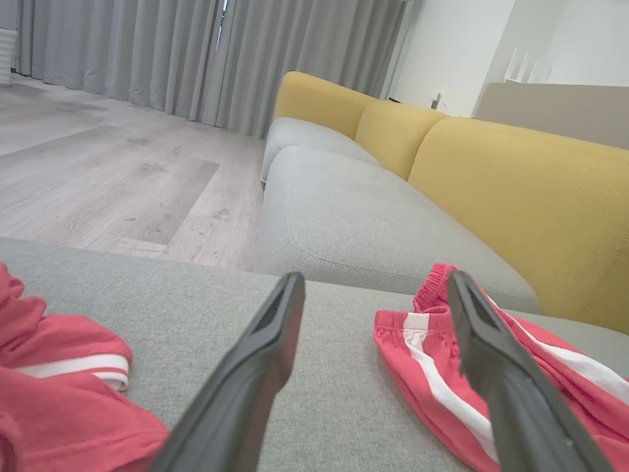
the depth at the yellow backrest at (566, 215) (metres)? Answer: Close to 0.731 metres.
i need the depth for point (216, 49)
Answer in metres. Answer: That's 3.261 metres.
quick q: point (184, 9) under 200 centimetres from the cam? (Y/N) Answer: N
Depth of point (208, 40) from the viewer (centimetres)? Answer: Estimated at 322.8 centimetres.
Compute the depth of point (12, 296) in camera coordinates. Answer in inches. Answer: Estimated at 8.2 inches.
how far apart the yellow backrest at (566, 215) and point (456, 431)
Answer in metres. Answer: Straight line: 0.718 metres.
